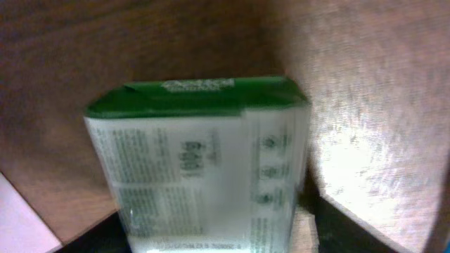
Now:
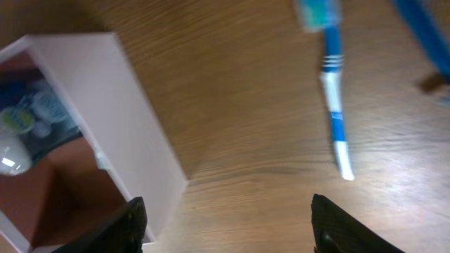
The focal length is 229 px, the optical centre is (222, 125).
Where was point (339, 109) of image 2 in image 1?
out of view
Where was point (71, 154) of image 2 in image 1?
out of view
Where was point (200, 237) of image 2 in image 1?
out of view
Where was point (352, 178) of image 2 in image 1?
out of view
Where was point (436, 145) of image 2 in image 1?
out of view
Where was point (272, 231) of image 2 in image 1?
out of view
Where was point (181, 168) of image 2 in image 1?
out of view
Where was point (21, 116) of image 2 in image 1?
out of view
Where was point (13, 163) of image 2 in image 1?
out of view
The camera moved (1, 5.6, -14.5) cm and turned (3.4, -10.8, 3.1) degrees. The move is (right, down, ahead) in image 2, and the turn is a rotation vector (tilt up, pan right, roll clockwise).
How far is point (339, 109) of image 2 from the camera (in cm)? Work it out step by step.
Same point in image 1: out of view, so can't triangulate
Depth ~ 21.4 cm
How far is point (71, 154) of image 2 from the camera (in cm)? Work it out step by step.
Same point in image 1: out of view, so can't triangulate
Depth ~ 31.3 cm
